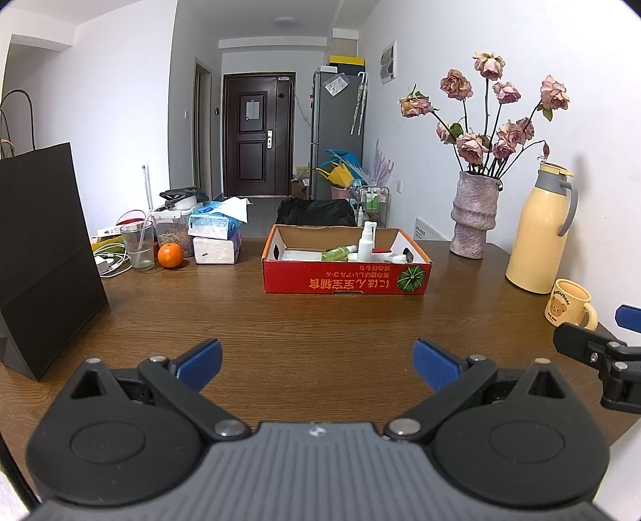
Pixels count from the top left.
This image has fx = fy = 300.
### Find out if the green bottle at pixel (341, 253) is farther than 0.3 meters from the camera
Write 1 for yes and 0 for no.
1

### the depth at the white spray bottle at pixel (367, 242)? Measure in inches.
23.4 inches

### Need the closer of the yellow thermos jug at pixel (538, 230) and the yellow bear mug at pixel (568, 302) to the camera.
the yellow bear mug

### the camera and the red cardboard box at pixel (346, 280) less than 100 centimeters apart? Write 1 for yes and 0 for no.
1

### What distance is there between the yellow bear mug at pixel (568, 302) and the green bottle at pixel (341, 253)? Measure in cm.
53.3 centimeters

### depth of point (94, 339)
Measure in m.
0.398 meters

